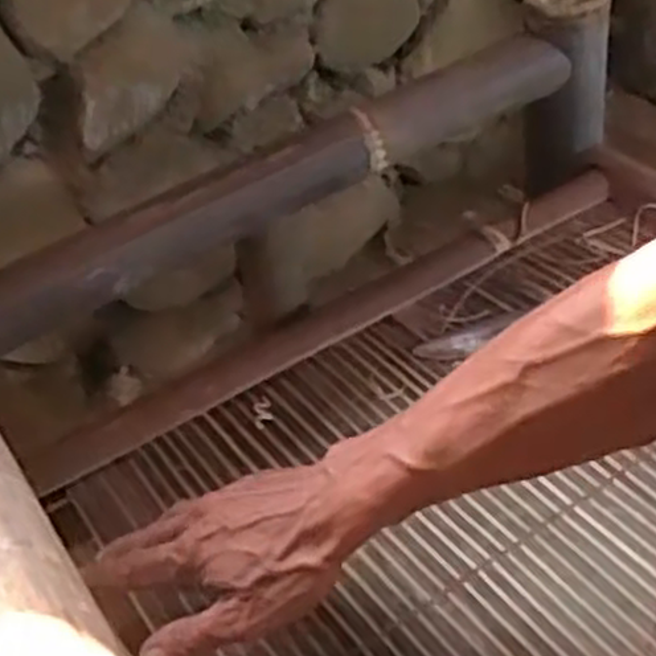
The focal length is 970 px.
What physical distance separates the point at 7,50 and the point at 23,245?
0.719 feet

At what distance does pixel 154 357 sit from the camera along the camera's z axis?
124.9 centimetres

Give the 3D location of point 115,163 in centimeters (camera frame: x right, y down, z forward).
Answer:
(-23.9, -18.6, 108.3)

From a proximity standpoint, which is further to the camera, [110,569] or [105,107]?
[105,107]

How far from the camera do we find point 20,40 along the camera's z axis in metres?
0.984

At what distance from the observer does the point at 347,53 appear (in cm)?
126.7

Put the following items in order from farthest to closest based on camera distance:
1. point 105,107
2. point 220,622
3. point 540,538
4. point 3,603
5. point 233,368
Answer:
1. point 105,107
2. point 233,368
3. point 540,538
4. point 220,622
5. point 3,603

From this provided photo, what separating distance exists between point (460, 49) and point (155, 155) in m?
0.465

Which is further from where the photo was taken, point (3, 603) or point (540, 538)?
point (540, 538)

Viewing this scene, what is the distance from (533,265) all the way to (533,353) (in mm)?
380

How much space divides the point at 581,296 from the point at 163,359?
0.883 meters

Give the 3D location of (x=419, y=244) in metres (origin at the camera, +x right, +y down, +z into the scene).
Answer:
(0.134, -0.122, 1.399)

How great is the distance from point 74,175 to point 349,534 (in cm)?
69.8

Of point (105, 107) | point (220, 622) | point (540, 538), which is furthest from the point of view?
point (105, 107)

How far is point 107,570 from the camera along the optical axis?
0.566 m

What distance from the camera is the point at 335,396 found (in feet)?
2.426

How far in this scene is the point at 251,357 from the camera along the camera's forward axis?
78.5 centimetres

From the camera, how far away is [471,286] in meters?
0.814

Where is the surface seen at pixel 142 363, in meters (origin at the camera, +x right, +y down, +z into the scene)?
(-0.237, 0.044, 1.241)

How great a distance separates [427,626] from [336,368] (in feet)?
0.782

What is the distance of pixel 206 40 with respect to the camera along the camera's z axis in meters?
1.080

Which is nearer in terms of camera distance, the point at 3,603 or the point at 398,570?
the point at 3,603

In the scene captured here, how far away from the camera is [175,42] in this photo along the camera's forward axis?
1054 mm
